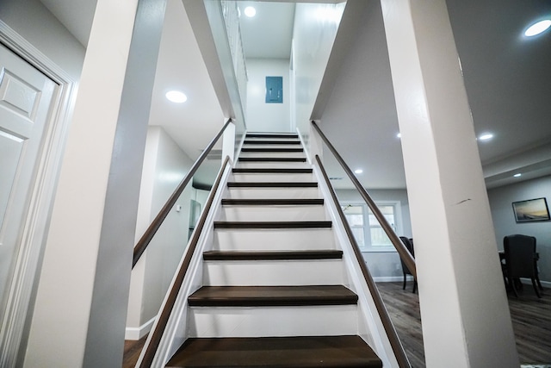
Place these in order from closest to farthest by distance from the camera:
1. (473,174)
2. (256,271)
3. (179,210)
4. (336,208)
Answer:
1. (473,174)
2. (256,271)
3. (336,208)
4. (179,210)

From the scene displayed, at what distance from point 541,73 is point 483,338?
267 cm

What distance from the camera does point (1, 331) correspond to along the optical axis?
124cm

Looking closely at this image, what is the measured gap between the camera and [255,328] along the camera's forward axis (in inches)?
48.4

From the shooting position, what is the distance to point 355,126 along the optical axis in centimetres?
303

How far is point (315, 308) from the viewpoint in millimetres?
1256

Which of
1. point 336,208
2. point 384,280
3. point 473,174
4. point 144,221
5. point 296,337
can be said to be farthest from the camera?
point 384,280

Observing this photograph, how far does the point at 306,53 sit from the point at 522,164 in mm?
4374

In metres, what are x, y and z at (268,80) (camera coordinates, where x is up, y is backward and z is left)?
(2.60, -5.68, 0.18)

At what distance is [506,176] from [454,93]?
5907mm

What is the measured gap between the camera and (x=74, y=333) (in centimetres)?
60

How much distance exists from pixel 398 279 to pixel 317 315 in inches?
241

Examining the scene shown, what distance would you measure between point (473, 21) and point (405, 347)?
2.68m

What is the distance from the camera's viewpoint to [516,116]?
2691 mm

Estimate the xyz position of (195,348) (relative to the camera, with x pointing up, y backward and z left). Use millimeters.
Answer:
(-805, -1104, 390)

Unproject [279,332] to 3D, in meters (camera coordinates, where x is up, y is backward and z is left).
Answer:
(-0.81, -1.23, -0.02)

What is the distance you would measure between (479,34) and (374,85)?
0.76m

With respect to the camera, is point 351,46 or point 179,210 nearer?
point 351,46

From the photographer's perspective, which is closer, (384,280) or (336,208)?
(336,208)

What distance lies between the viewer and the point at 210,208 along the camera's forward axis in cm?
182

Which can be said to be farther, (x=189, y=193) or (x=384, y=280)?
(x=384, y=280)

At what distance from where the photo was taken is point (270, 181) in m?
2.70

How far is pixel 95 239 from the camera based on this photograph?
638 mm
